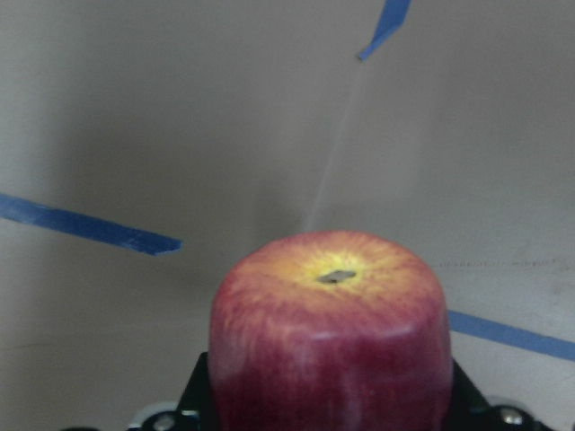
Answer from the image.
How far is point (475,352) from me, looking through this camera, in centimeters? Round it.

20

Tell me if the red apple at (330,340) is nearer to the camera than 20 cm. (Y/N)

Y

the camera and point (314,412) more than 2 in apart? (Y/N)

Y

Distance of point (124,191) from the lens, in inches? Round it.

7

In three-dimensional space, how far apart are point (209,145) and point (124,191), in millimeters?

40

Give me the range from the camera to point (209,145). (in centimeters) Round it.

17

